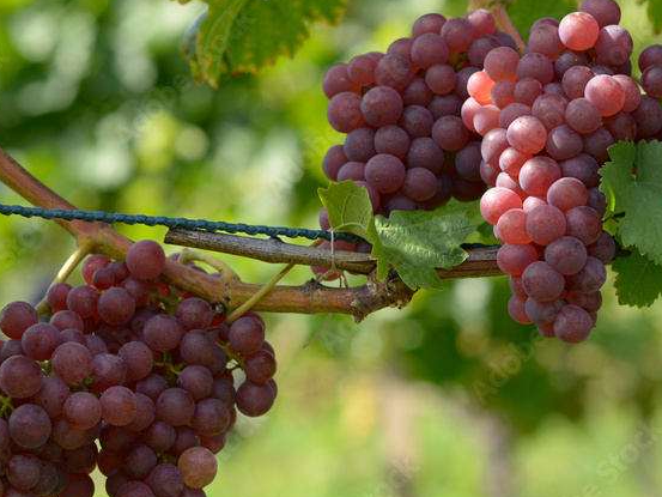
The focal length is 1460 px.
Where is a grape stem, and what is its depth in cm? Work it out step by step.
Pixel: (66, 272)
Opposite edges: (38, 311), (89, 240)
Apparent size = √((89 − 38)² + (311 − 240)²) = 87 px
Physical size ≈ 3.1 cm
Distance from the camera = focal length × physical size / apparent size = 1460 × 3.1 / 87 = 52.0 cm
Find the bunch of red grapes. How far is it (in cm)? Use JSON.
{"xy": [526, 141], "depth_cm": 49.0}
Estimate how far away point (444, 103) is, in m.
0.54
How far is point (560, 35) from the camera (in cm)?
51.0
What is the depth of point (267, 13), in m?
0.67
